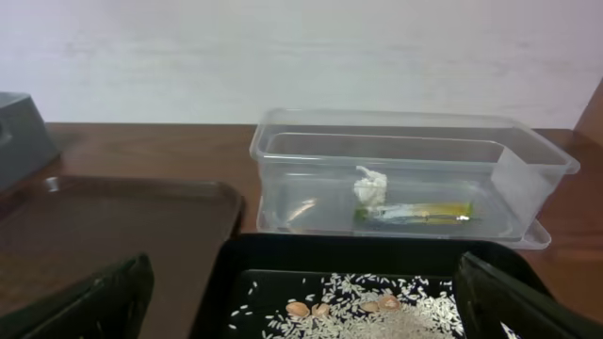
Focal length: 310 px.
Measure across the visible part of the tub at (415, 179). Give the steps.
True size ~ 29.3 cm
Edges: (258, 166), (557, 185)
Apparent size = sqrt((557 - 258)**2 + (185 - 166)**2) = 300 px
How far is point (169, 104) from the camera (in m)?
0.598
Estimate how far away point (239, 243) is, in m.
0.286
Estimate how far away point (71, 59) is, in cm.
55.5
